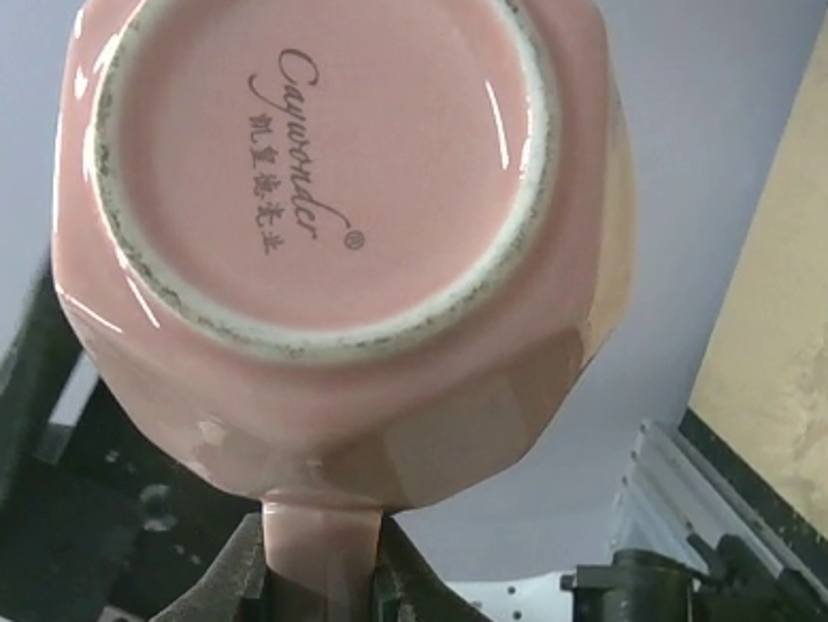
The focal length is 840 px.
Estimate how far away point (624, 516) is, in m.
0.85
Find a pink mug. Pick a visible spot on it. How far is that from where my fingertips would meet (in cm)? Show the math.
Where the fingertips would meet: pixel (322, 528), depth ≈ 15.0 cm
Pink mug: pixel (345, 216), depth ≈ 8.8 cm
Ahead = object depth − fingertip depth = 8.8 − 15.0 = -6.2 cm
Right of the fingertips ≈ 0.3 cm
Down from the fingertips ≈ -3.9 cm
Distance = √(ahead² + right² + down²) = √((-6.2)² + 0.3² + (-3.9)²) = 7.3 cm
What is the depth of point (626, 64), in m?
0.68
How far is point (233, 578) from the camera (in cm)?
10.8
